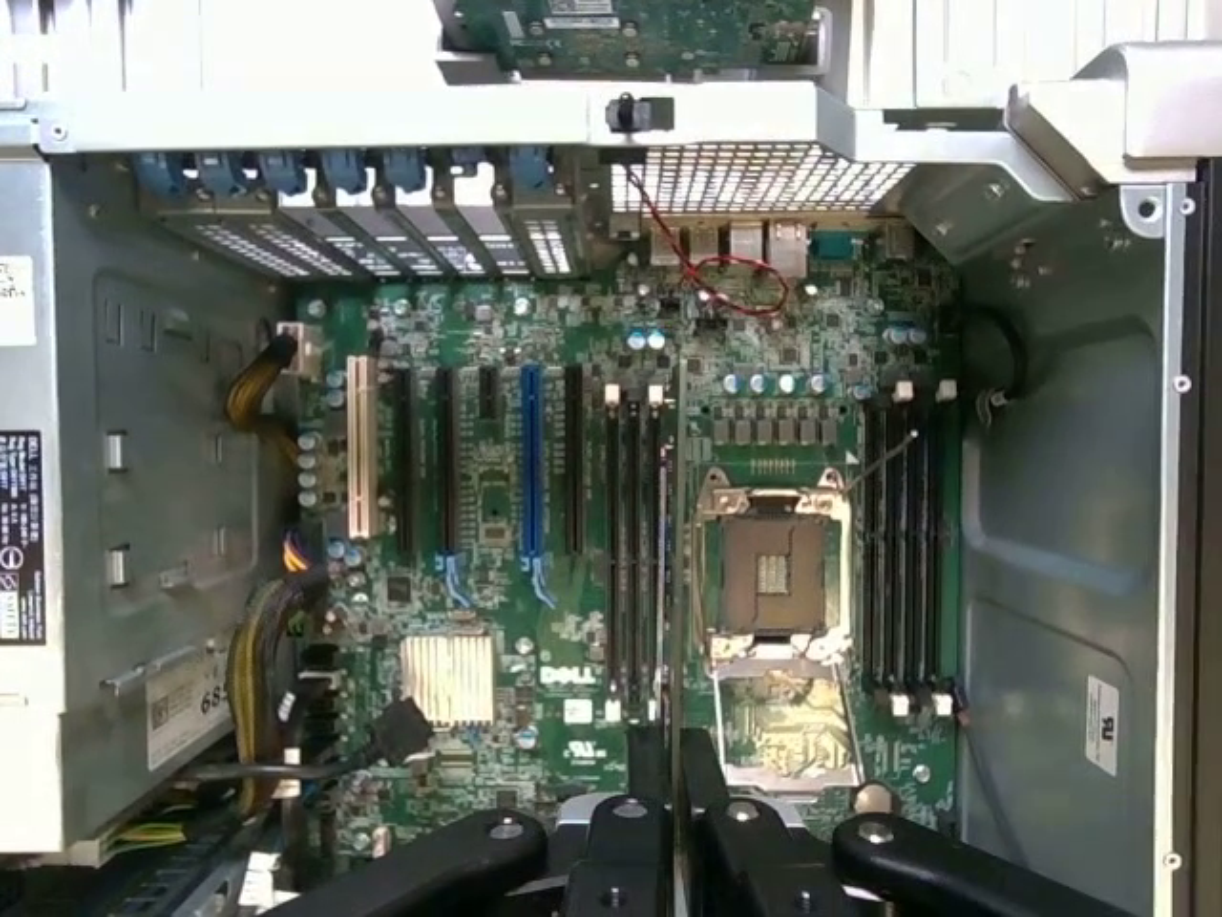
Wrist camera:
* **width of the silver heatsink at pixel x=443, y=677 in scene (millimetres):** 43
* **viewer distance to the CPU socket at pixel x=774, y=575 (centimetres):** 36.6
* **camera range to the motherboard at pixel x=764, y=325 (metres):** 0.364
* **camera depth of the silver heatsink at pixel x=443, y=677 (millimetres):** 363
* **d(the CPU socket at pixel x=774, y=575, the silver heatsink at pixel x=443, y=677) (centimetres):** 16.8
